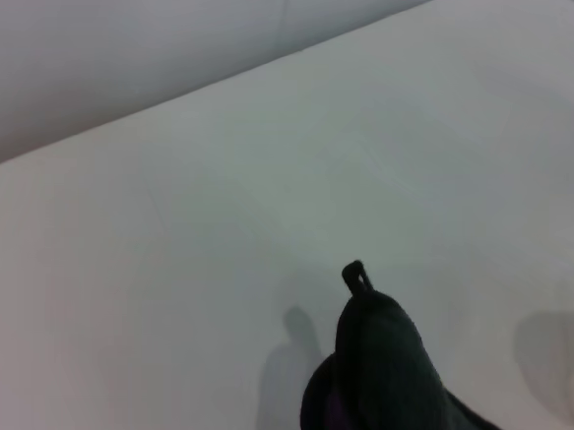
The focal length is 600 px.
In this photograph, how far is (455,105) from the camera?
1.499ft

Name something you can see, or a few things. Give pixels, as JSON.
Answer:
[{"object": "rag", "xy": [385, 389]}]

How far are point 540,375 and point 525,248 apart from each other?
89 mm

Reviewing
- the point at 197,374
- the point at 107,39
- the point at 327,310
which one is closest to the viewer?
the point at 197,374

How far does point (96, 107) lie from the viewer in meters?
0.379

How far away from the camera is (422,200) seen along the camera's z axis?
1.230 ft

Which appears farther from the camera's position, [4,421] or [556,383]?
[556,383]

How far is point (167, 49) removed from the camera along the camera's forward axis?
0.390 metres

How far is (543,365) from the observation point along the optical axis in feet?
1.015

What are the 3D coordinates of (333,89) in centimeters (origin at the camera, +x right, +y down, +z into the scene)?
(3.3, -9.1, 43.6)

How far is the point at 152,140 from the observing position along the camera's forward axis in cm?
35.6

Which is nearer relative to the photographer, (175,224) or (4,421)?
(4,421)

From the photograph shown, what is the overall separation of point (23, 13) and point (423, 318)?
25.6 cm

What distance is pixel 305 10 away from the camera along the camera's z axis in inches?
18.30

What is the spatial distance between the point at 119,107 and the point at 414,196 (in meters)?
0.197

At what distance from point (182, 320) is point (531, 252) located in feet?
0.711

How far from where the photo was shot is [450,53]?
20.09 inches

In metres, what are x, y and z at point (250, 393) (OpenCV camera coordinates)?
(-0.016, 0.078, 0.262)
